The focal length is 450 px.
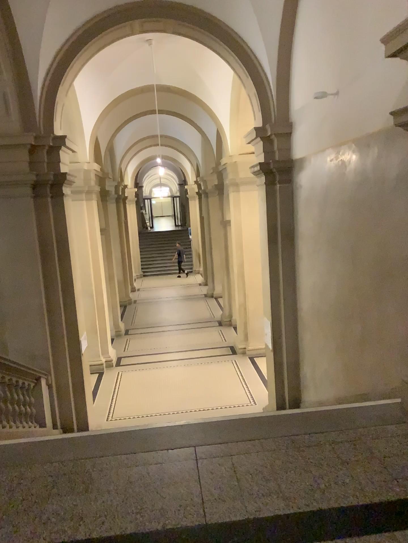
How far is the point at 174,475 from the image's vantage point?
2496mm

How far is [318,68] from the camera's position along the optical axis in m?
4.52

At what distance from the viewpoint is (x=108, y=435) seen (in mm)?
2984

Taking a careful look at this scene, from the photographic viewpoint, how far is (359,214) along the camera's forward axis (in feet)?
13.8

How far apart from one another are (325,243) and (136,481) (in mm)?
3365

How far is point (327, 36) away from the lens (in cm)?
435

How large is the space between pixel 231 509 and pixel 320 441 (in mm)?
805

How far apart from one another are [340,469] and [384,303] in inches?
75.4

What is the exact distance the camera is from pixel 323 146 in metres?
4.72

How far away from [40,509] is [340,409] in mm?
1946

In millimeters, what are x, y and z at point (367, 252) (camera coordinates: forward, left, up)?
(4109, -1477, 159)

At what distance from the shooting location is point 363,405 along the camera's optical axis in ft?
10.4

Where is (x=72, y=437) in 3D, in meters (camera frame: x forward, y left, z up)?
(2.96, 0.87, -1.09)

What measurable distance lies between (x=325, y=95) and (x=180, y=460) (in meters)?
3.65

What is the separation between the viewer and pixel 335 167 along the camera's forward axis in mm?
4629

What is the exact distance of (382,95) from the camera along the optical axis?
3641 mm

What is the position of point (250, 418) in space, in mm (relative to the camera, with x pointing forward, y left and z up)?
(3051, -309, -999)
